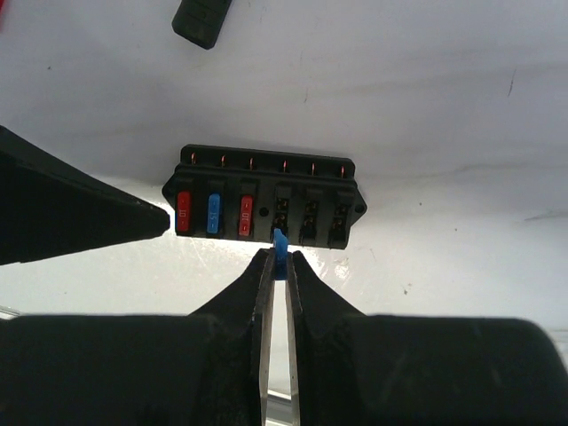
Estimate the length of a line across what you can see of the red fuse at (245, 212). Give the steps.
True size ≈ 2.0 cm
Edges: (244, 235), (247, 195)
Size in the image = √((247 - 244)² + (235 - 195)²) = 40 px
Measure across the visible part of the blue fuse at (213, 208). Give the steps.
True size ≈ 1.9 cm
Edges: (212, 233), (215, 194)
Size in the image = √((215 - 212)² + (233 - 194)²) = 39 px
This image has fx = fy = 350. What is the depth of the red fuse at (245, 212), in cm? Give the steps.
Distance = focal length × true size / size in the image = 350 × 2.0 / 40 = 17.5 cm
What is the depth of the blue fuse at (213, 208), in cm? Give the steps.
Distance = focal length × true size / size in the image = 350 × 1.9 / 39 = 17.1 cm
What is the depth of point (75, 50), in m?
0.174
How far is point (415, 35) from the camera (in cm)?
17.3
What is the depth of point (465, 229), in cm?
21.1
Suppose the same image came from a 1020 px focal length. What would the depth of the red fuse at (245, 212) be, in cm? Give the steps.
Distance = focal length × true size / size in the image = 1020 × 2.0 / 40 = 51.0 cm
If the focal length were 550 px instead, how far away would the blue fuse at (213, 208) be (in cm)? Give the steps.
Distance = focal length × true size / size in the image = 550 × 1.9 / 39 = 26.8 cm
